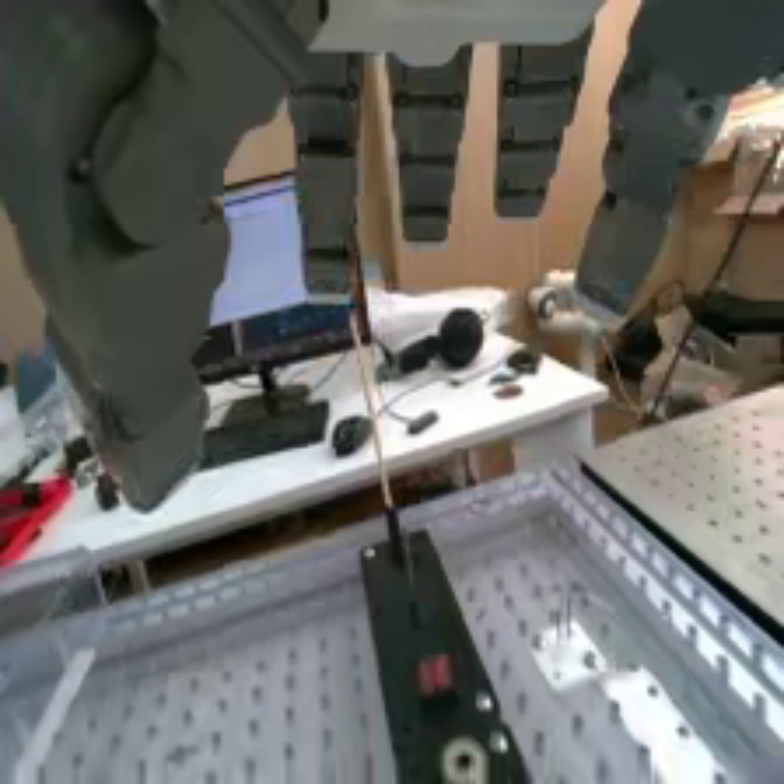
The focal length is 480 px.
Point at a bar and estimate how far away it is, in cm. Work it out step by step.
Position in the image: (407, 652)
Edges: (379, 680), (470, 643)
Size in the image = √((470 - 379)² + (680 - 643)²) = 98 px
True size ≈ 6.5 cm
Depth = focal length × true size / size in the image = 480 × 6.5 / 98 = 31.8 cm
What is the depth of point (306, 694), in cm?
33.8
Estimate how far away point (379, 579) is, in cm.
41.4
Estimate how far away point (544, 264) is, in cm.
286.2
